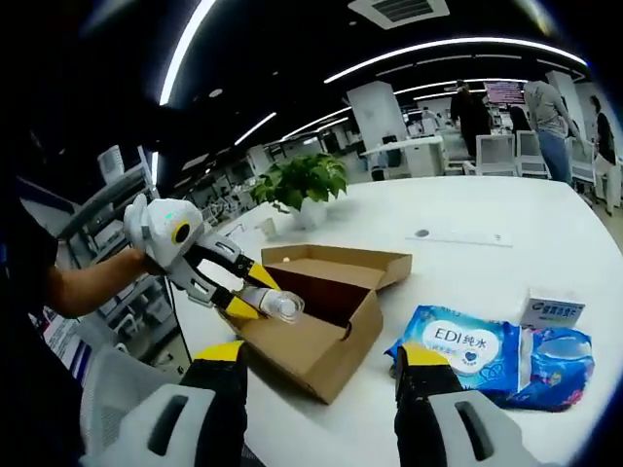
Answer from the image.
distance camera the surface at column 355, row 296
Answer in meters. 0.299 m, roughly.
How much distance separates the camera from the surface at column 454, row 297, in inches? Maybe 11.7 in.
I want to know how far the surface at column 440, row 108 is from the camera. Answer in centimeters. It's roughly 415.7 cm from the lens.
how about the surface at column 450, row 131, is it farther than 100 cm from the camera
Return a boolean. True
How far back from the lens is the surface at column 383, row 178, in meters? About 3.841 m.
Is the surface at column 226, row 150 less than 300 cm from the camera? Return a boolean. False
